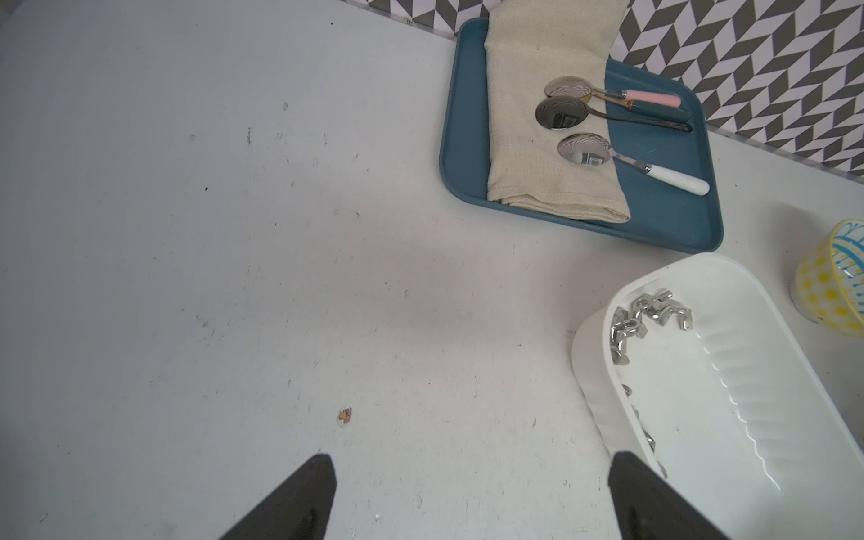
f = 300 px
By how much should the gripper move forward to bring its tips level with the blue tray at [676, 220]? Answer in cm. approximately 26.4 cm
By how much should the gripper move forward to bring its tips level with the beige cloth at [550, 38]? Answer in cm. approximately 34.7 cm
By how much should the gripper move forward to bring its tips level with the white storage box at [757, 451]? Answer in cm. approximately 11.3 cm
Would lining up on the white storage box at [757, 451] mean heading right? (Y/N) Y
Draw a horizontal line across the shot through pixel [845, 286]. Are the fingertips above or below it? below
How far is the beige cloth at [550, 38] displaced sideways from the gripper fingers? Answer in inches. 4.5 in right
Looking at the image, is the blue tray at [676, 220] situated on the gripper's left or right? right
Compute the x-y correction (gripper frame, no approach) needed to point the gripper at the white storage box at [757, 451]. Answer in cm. 27.9 cm right / 16.2 cm down
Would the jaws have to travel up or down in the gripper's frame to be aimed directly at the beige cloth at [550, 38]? up
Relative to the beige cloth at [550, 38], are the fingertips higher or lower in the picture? lower
